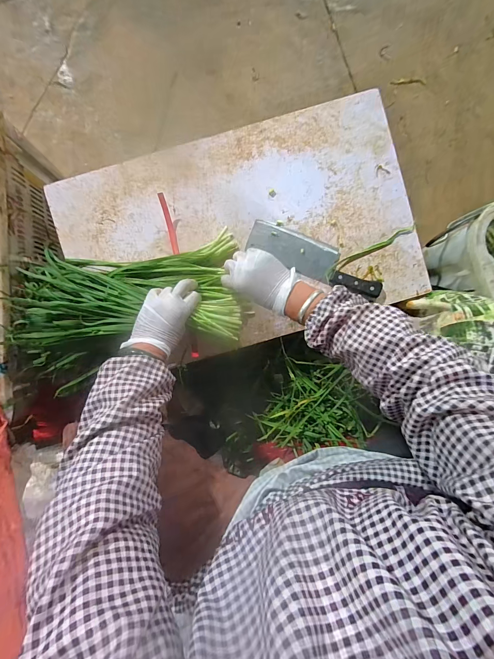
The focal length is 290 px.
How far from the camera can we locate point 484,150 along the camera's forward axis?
844 mm

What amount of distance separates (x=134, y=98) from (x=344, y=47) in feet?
2.17

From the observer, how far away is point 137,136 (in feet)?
2.99

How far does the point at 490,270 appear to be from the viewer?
51.0 cm

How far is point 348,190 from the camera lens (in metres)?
0.56

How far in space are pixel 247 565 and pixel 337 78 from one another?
3.799 ft

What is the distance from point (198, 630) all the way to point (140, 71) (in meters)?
1.25

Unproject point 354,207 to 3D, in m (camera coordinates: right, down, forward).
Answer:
(0.209, -0.237, 0.560)

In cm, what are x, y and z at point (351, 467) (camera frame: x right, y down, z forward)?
(16.0, 21.2, 44.3)

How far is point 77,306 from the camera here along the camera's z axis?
1.619 ft

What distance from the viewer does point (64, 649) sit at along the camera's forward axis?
0.671 feet

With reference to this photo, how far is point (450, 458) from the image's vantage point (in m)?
0.28

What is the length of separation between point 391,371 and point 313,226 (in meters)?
0.33

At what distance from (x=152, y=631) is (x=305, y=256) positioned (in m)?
0.54

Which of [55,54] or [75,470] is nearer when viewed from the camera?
[75,470]

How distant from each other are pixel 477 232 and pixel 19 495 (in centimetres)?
88.2

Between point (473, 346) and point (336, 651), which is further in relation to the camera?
point (473, 346)

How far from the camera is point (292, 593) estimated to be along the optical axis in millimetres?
209

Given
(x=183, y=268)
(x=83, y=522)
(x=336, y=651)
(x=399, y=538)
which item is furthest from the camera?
(x=183, y=268)

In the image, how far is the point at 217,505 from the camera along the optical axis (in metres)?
0.44

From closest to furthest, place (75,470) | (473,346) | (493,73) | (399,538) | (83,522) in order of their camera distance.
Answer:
(399,538), (83,522), (75,470), (473,346), (493,73)

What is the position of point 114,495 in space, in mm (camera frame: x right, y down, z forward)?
(-136, 170, 297)
